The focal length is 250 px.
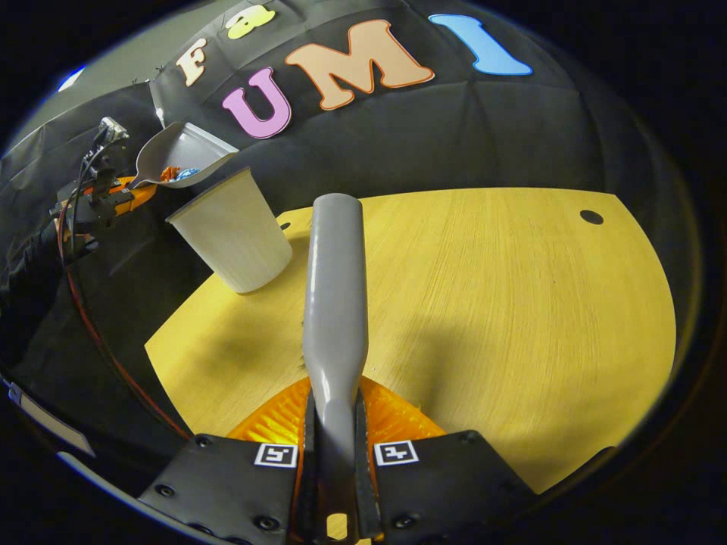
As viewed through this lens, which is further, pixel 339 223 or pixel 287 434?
pixel 339 223

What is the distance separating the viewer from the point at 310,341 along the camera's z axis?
110mm

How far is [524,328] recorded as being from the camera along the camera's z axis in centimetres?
22.9

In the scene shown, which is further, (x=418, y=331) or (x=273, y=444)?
(x=418, y=331)

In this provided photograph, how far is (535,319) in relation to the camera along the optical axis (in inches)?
9.13

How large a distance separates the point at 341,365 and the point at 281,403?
0.117ft

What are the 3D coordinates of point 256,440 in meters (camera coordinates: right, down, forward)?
(-0.038, 0.070, 0.066)

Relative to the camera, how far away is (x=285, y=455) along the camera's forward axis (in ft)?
0.177

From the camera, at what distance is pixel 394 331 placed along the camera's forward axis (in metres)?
0.287

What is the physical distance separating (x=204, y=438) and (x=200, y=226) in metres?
0.404

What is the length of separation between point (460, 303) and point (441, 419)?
0.157 meters

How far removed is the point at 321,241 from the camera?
137mm

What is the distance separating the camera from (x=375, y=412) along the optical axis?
0.309 feet

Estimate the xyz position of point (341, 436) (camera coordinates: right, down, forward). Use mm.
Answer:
(-6, 77, 84)

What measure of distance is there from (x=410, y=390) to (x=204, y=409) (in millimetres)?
288

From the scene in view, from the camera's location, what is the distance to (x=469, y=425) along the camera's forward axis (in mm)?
167

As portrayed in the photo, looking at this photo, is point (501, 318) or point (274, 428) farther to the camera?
point (501, 318)

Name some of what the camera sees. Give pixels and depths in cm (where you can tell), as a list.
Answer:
- grey broom (335, 303): 12.0 cm
- bin (232, 231): 38.5 cm
- dustpan (175, 155)
- yellow wooden table (493, 303): 27.2 cm
